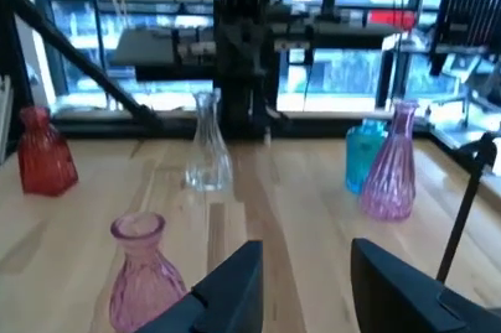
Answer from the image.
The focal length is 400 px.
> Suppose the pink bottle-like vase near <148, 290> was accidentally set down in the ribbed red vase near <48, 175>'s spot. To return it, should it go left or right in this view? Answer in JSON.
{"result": "right"}
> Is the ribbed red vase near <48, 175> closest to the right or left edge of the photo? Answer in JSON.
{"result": "left"}
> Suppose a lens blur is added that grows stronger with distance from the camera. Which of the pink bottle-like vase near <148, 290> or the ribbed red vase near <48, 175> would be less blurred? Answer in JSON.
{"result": "the pink bottle-like vase"}
